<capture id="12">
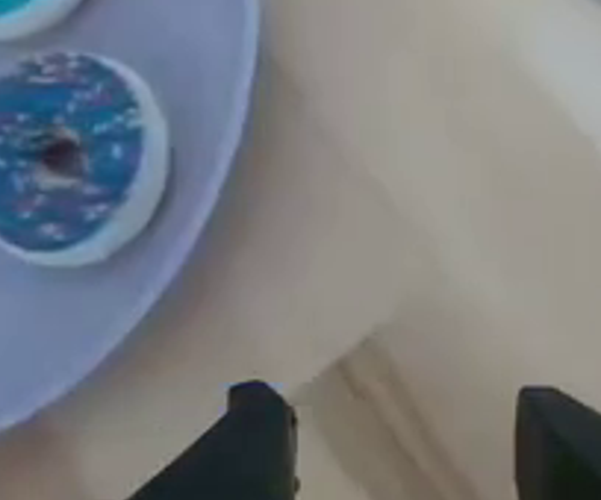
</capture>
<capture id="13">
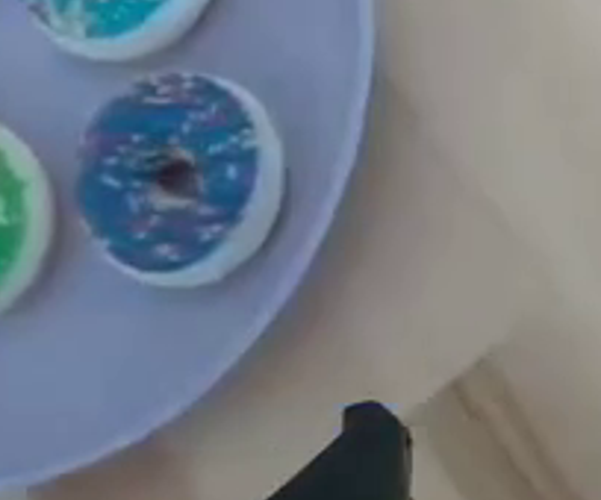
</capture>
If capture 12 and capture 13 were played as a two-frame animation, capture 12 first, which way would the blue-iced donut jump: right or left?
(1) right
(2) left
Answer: 1
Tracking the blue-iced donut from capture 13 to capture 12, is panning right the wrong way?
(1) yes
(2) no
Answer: 1
